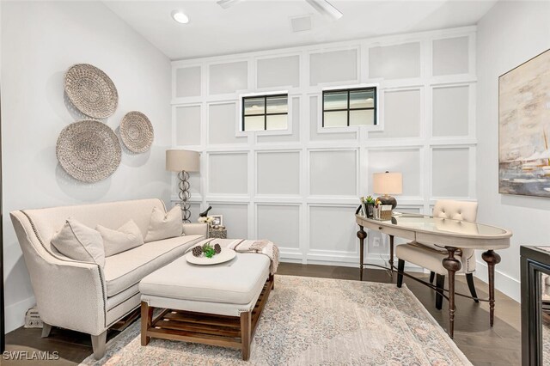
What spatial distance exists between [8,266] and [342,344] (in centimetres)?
262

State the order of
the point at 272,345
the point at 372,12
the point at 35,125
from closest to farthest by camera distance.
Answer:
the point at 272,345 < the point at 35,125 < the point at 372,12

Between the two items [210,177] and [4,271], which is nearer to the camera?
[4,271]

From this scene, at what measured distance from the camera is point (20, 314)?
75.3 inches

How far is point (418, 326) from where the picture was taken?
1.90m

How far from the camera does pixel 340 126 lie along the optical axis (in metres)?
3.38

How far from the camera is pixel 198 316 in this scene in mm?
1920

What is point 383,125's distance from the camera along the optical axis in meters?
3.18

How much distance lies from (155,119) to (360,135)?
2.95 meters

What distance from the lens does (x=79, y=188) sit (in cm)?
244

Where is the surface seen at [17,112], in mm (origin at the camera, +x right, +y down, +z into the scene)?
(-2087, -575, 1938)

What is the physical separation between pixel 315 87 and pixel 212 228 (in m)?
2.46

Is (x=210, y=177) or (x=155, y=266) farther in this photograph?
(x=210, y=177)

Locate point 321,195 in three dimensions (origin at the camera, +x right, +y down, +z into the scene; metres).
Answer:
(0.66, 0.18, 3.38)

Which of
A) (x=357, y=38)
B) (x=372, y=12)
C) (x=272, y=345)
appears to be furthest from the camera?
(x=357, y=38)

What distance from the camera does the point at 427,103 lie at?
307 centimetres

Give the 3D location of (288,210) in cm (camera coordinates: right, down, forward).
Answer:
(19, 40, 349)

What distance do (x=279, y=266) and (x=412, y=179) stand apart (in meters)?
2.11

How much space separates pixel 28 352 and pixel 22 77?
2083 millimetres

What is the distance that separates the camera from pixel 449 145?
3021mm

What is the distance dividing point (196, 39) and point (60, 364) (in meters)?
3.63

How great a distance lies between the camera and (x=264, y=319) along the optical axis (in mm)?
1985
